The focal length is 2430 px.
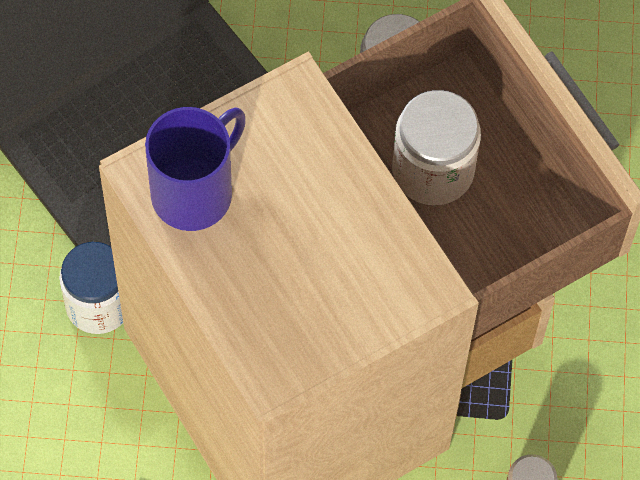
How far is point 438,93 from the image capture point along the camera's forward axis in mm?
2489

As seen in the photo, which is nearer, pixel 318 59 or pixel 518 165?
pixel 518 165

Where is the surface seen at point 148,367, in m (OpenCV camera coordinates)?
(-0.197, 0.147, 2.795)

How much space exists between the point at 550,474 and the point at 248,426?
40.5 cm

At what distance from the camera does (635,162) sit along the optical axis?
2915 mm

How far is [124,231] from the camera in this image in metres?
2.471

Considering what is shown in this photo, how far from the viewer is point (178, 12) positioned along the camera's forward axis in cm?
296.4

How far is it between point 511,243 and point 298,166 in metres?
0.266

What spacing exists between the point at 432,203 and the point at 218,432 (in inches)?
13.02

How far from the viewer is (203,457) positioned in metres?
2.753

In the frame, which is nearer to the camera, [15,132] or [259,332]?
[259,332]

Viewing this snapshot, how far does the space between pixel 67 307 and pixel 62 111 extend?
0.269 meters

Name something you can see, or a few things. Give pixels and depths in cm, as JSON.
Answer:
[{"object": "mug", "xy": [192, 157], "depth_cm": 241.2}, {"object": "laptop", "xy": [103, 89], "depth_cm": 292.7}]

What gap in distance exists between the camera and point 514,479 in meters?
2.613

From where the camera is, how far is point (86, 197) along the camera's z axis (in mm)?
2871

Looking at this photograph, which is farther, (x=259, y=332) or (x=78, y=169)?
(x=78, y=169)

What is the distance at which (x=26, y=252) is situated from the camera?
2855mm

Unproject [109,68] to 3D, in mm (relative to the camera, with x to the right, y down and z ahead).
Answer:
(-255, -208, 2940)
